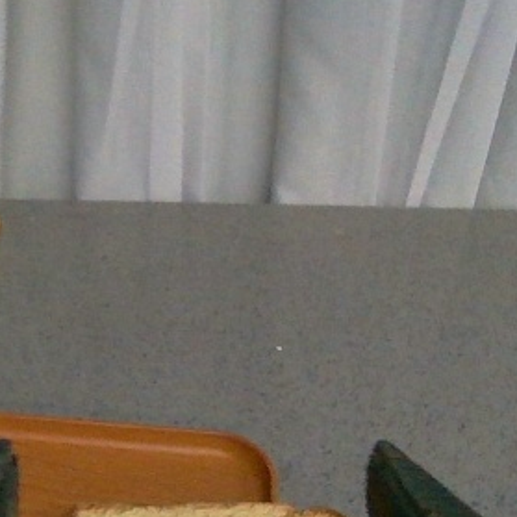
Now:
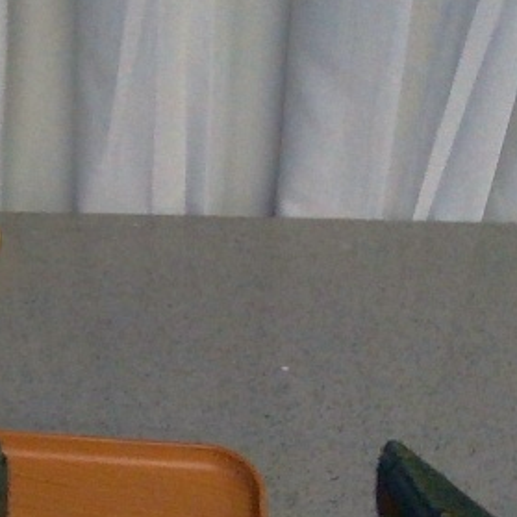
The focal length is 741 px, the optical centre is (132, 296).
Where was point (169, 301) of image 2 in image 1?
[166, 285]
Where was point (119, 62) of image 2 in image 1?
[117, 50]
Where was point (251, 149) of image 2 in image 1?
[246, 136]
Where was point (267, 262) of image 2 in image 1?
[263, 247]
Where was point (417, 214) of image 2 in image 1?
[410, 200]
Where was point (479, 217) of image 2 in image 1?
[471, 203]
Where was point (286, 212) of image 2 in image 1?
[281, 198]
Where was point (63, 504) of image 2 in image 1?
[63, 479]
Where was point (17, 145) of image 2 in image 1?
[16, 133]
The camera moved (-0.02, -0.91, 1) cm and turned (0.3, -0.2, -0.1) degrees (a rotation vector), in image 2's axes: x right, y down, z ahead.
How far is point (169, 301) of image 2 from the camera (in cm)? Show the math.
Match in image 1: (166, 285)
Lens distortion: small
Corrected for the turn = (166, 285) rotated by (-0.3, 0.2, 0.1) degrees = (169, 289)
Disparity in y = 289 - 301 = -12 px
Pixels from centre = 289 - 296 = -7 px
Depth = (focal length · move down - pixels from centre · move ahead) / disparity = (741 · (-0.91) - (-7) · 1) / (-12) = (-674.31 - (-7)) / (-12) = -667.31 / (-12) = 55.6 cm
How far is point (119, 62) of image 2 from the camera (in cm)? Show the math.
Match in image 1: (117, 50)
Lens distortion: small
Corrected for the turn = (117, 50) rotated by (-0.3, 0.2, 0.1) degrees = (120, 54)
Disparity in y = 54 - 62 = -8 px, too small to triangulate
Depth by eye ≈ 58.2 cm
